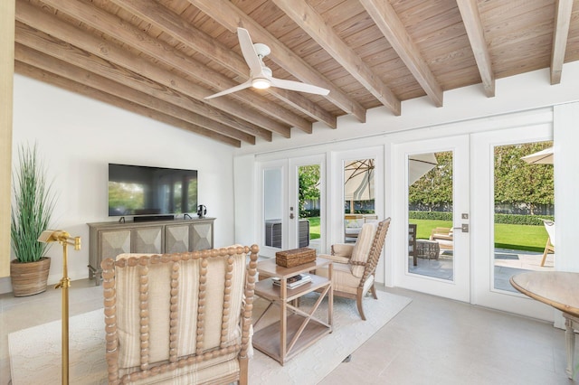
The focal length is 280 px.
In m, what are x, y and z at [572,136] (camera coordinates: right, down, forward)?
(2.74, -0.55, 2.72)

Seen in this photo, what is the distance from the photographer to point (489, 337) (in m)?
2.56

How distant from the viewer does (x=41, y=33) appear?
2.99m

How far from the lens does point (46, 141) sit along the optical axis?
4.03 m

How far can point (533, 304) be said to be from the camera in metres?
2.94

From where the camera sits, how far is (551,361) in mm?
2186

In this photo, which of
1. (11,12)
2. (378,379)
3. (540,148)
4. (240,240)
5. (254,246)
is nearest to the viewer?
(11,12)

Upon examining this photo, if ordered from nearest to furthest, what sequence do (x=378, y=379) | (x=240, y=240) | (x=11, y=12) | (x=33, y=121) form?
(x=11, y=12), (x=378, y=379), (x=33, y=121), (x=240, y=240)

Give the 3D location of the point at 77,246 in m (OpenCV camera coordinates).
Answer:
(-0.96, 0.24, 1.28)

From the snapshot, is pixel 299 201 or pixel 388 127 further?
pixel 299 201

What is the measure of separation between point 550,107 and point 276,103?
10.6 feet

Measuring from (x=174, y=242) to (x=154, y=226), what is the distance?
0.44 meters

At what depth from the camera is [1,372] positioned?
2.07 metres

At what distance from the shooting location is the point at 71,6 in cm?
241

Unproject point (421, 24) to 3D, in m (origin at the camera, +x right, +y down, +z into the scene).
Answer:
(1.11, -1.42, 2.37)

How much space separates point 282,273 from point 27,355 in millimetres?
2158

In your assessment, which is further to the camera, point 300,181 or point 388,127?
point 300,181

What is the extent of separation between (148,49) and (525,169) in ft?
13.7

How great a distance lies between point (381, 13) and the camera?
6.66 ft

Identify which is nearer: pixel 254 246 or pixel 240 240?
pixel 254 246

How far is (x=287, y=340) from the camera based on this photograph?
2.37 metres

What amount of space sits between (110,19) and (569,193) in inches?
183

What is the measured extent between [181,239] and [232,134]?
7.35 feet
